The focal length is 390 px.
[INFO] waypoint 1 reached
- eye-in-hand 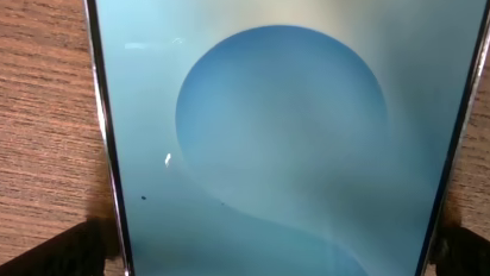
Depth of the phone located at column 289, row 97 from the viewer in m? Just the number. 0.074
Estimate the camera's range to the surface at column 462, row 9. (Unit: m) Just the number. 0.065
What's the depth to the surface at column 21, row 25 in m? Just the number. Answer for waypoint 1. 0.081
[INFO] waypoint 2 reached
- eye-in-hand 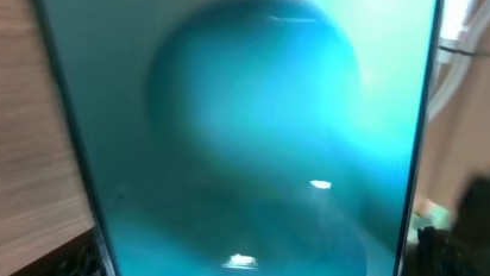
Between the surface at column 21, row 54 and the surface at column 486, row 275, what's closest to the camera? surface at column 486, row 275
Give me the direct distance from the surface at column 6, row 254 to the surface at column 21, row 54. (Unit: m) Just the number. 0.088
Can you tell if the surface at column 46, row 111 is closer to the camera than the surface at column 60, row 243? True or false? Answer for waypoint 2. True.
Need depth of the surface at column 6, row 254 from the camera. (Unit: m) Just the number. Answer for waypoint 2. 0.176
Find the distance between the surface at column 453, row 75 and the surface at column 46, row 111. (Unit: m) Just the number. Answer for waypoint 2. 0.630
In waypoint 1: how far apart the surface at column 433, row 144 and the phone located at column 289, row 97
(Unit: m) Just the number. 0.033
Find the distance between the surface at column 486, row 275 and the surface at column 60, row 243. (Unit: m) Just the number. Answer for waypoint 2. 0.182
